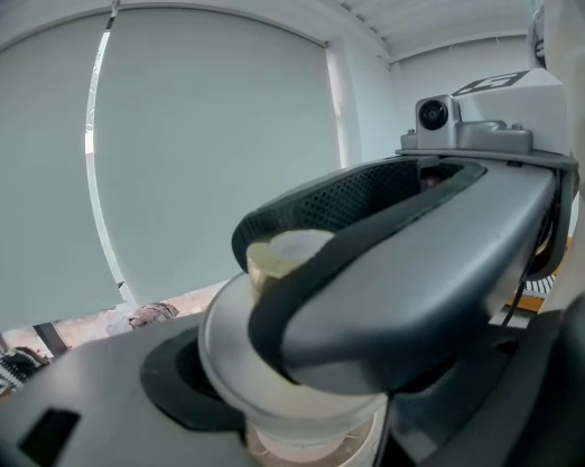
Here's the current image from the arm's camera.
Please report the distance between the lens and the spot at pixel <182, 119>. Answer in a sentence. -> The camera sees the spot at pixel <182, 119> at a depth of 28.5 inches.
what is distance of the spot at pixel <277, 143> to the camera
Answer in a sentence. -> The spot at pixel <277, 143> sits 42.0 inches from the camera.
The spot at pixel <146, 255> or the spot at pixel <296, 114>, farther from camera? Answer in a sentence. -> Between the spot at pixel <146, 255> and the spot at pixel <296, 114>, the one lying at greater depth is the spot at pixel <296, 114>.
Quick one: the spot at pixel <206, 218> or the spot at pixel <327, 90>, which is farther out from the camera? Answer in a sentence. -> As for the spot at pixel <327, 90> and the spot at pixel <206, 218>, the farther away is the spot at pixel <327, 90>.
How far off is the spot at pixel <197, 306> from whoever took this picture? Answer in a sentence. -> The camera is separated from the spot at pixel <197, 306> by 45.1 inches.
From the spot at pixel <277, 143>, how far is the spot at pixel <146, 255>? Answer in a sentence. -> The vector from the spot at pixel <277, 143> to the spot at pixel <146, 255> has a length of 41.7 inches.
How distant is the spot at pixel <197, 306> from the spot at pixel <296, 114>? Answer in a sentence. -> The spot at pixel <296, 114> and the spot at pixel <197, 306> sit about 63.6 inches from each other.
